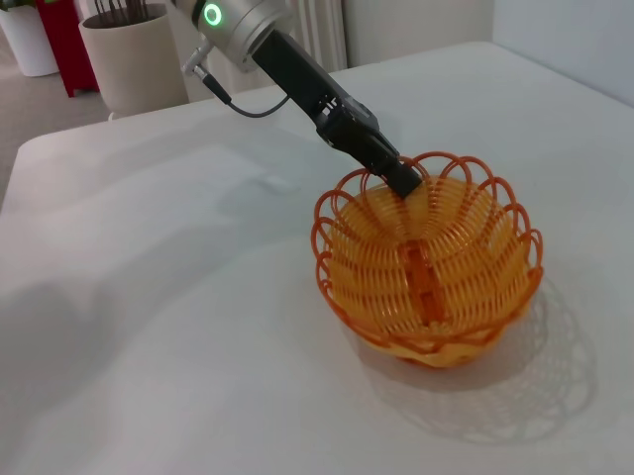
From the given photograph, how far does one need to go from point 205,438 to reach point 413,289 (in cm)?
14.5

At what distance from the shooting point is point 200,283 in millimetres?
403

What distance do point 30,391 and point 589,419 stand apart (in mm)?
293

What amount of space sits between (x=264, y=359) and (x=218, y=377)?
0.087 feet

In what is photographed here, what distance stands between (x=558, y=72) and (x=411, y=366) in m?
0.469

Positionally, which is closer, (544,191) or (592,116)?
(544,191)

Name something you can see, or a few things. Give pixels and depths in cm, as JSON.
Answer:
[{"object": "basket", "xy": [430, 261], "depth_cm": 37.6}, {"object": "beige planter", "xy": [125, 49], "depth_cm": 170.9}, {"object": "red pot", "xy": [65, 31], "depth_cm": 224.9}]

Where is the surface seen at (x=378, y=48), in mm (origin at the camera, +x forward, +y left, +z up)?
(1501, -138, 474)

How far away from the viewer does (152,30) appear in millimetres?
1704

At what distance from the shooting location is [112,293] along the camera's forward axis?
40.7cm

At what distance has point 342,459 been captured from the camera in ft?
0.911

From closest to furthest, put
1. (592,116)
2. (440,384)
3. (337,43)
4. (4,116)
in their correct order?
1. (440,384)
2. (592,116)
3. (337,43)
4. (4,116)

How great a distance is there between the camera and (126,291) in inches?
16.02

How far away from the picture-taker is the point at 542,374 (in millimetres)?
305

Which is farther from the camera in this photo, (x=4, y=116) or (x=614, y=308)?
(x=4, y=116)

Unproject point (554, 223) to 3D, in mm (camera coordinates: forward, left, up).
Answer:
(410, -157, 11)

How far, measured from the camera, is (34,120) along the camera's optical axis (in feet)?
7.125

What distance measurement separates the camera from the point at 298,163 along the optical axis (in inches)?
21.08
